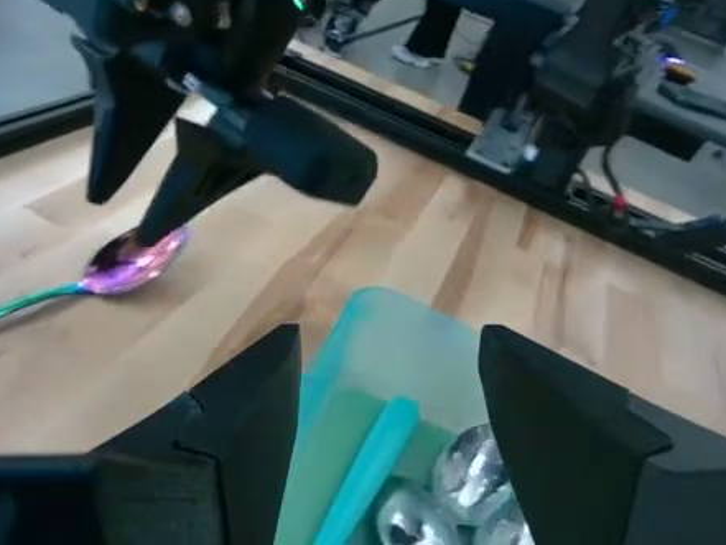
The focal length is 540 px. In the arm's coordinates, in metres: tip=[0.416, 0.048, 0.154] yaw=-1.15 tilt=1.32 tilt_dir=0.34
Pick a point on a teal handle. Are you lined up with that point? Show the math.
Teal handle: pixel (376, 466)
Going straight down, the gripper lands: below the picture
Gap right in the picture ~ 0.048 m
Gap up in the picture ~ 0.071 m
Picture right, in the arm's axes = (cos(yaw), sin(yaw)) = (cos(-1.15), sin(-1.15)) = (0.408, -0.913)
Picture up, in the arm's axes = (-sin(yaw), cos(yaw)) = (0.913, 0.408)
Move = gap right * picture right + gap up * picture up = 0.048 * (0.408, -0.913) + 0.071 * (0.913, 0.408) = (0.084, -0.015) m
Goal = tip + move = (0.416, 0.048) + (0.084, -0.015) = (0.500, 0.033) m
Distance to move = sqrt(0.084**2 + (-0.015)**2) = 0.085 m
Lined up (within 0.02 m)? 0.085 >= 0.02, so no
